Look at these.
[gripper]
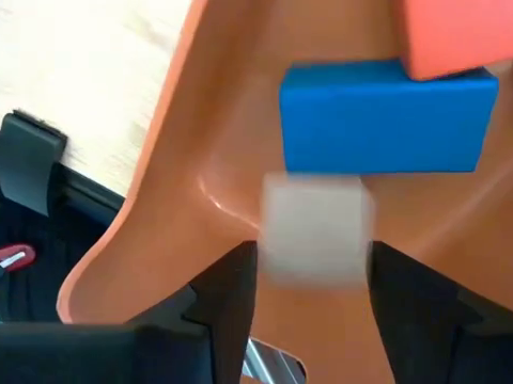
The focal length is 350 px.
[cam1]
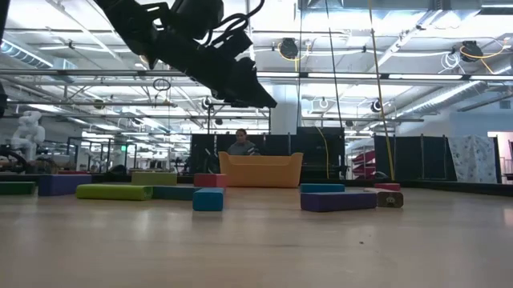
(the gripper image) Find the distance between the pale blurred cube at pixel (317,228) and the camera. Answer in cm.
10 cm
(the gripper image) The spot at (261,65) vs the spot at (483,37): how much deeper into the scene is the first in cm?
5 cm
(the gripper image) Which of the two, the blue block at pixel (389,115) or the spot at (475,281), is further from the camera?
The spot at (475,281)
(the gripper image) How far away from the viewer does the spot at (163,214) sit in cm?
15 cm
